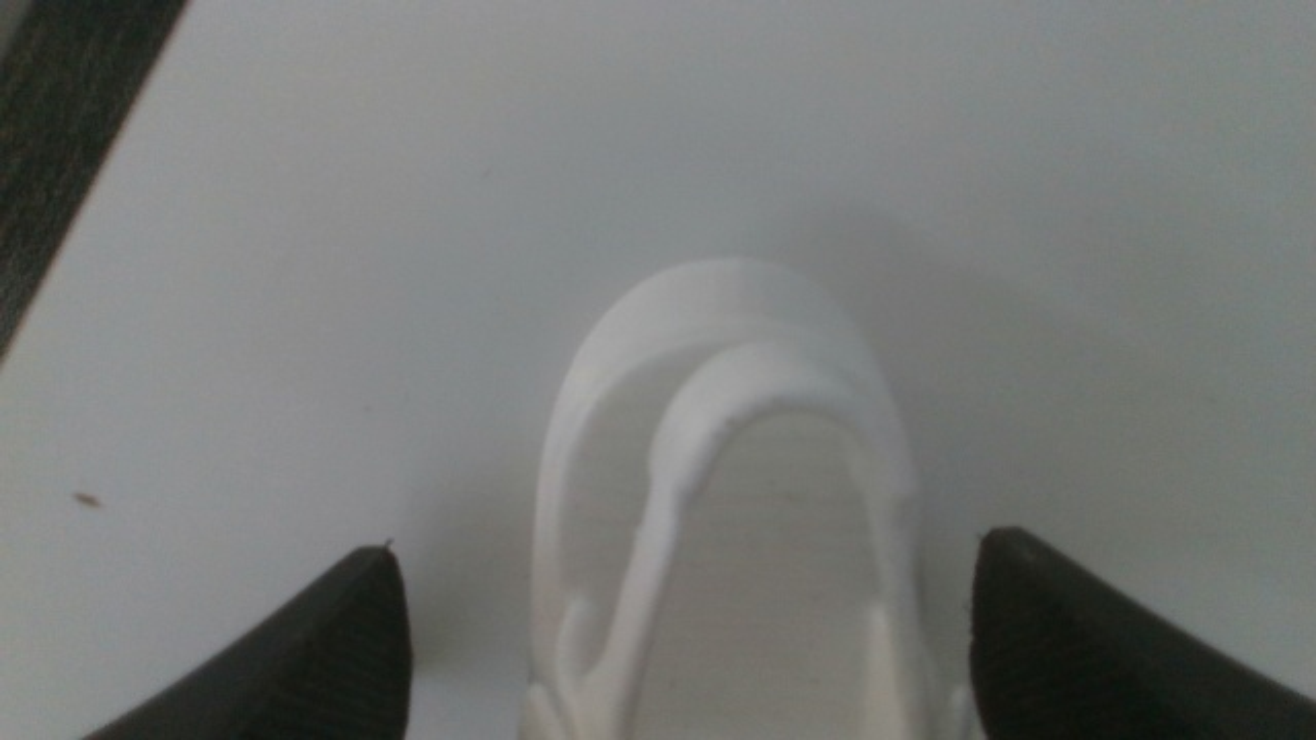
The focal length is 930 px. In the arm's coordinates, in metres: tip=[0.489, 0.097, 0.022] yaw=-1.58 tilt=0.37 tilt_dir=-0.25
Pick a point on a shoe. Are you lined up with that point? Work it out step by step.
Shoe: pixel (720, 516)
Going straight down, the gripper lands at: (683, 568)
Gap right in the image ~ 0.005 m
Gap up in the image ~ 0.007 m
Image right, in the arm's axes = (cos(yaw), sin(yaw)) = (cos(-1.58), sin(-1.58)) = (-0.009, -1.000)
Image up, in the arm's axes = (-sin(yaw), cos(yaw)) = (1.000, -0.009)
Move = gap right * image right + gap up * image up = 0.005 * (-0.009, -1.000) + 0.007 * (1.000, -0.009) = (0.007, -0.005) m
New position = tip + move = (0.489, 0.097) + (0.007, -0.005) = (0.496, 0.092) m
Distance to move = sqrt(0.007**2 + (-0.005)**2) = 0.009 m
Lined up (within 0.02 m)? 0.009 < 0.02, so yes
